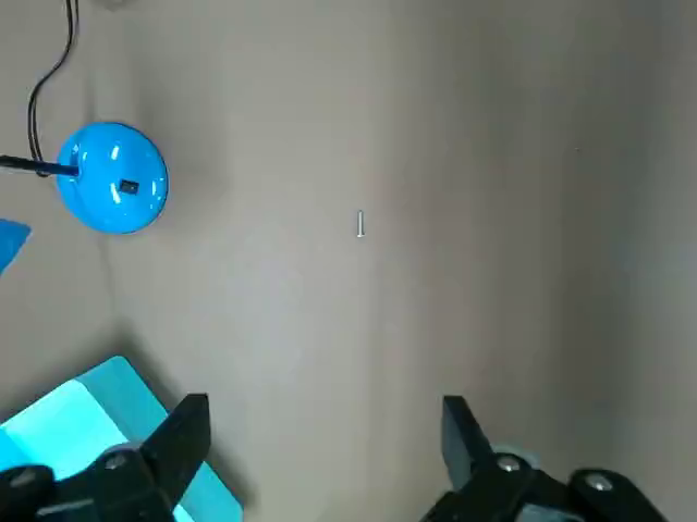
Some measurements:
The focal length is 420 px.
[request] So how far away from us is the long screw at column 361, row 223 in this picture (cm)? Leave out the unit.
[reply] 55.6
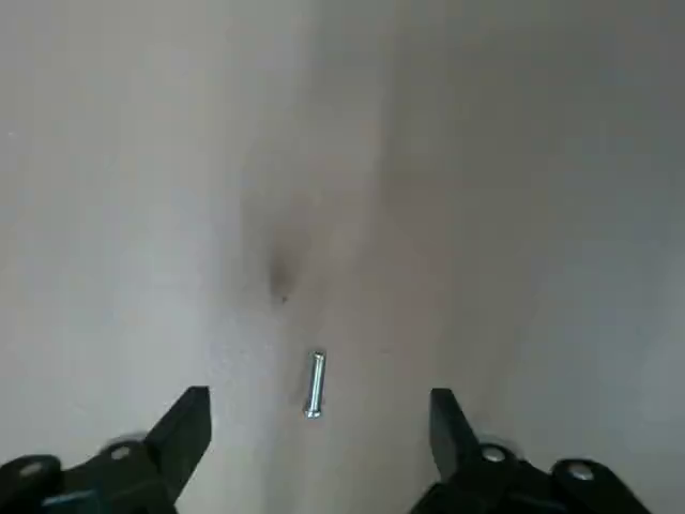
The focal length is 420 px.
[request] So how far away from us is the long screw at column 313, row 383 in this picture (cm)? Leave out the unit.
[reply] 21.4
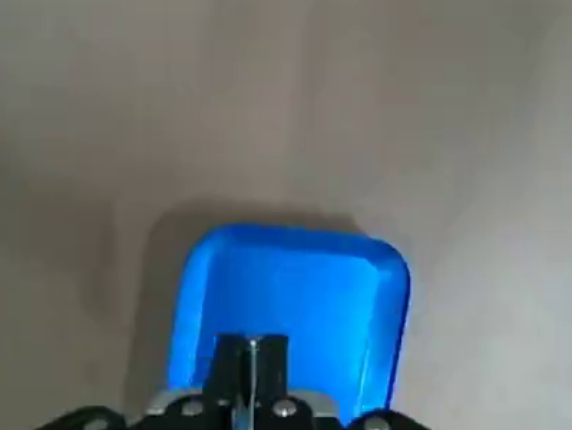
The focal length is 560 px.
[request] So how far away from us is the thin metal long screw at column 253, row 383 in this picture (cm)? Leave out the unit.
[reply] 13.2
